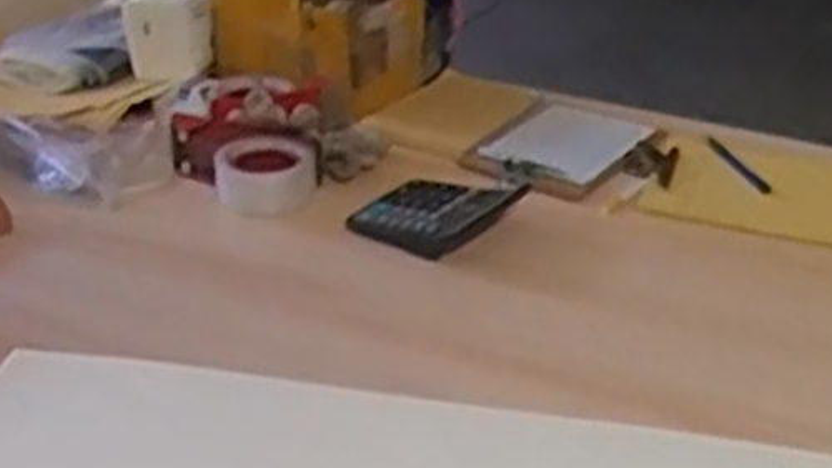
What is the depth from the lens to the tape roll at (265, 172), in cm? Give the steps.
Opposite edges: (214, 177), (317, 177)
True span across the view ≈ 10.0 cm
Span in pixels = 317 - 214 = 103 px
Focal length ≈ 1240 px
Distance from the camera = focal length × true span / span in pixels = 1240 × 10.0 / 103 = 120.4 cm
